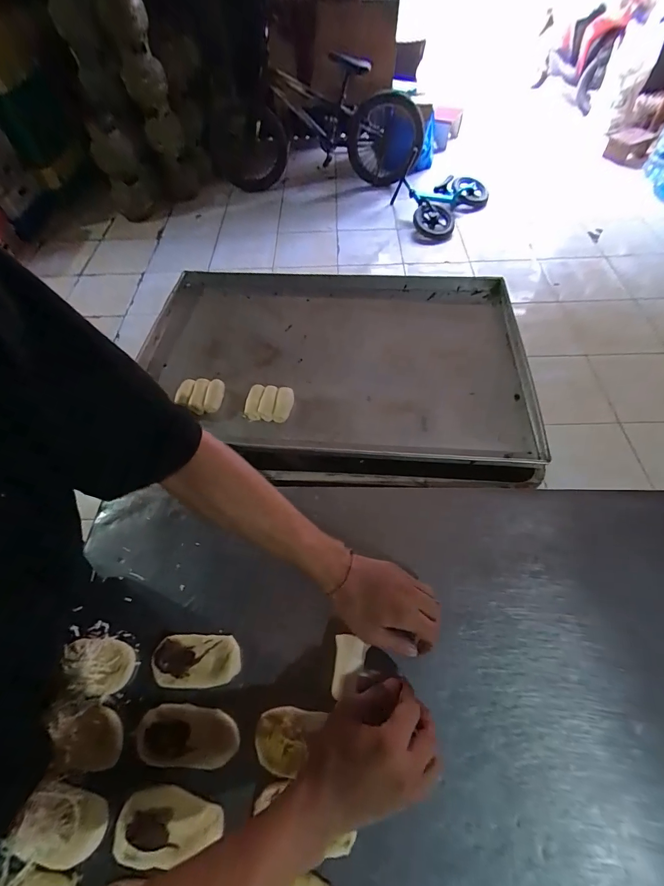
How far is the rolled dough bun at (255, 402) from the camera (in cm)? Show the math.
Endpoints: (257, 384), (250, 420)
Actual span ≈ 6.3 cm
Apparent span = √((257 - 250)² + (420 - 384)²) = 37 px
Focal length ≈ 370 px
Depth = focal length · actual span / apparent span = 370 · 6.3 / 37 = 63.0 cm
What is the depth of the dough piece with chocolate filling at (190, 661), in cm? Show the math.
Endpoints: (150, 661), (241, 661)
Actual span ≈ 10.3 cm
Apparent span = 241 - 150 = 91 px
Depth = focal length · actual span / apparent span = 370 · 10.3 / 91 = 41.9 cm
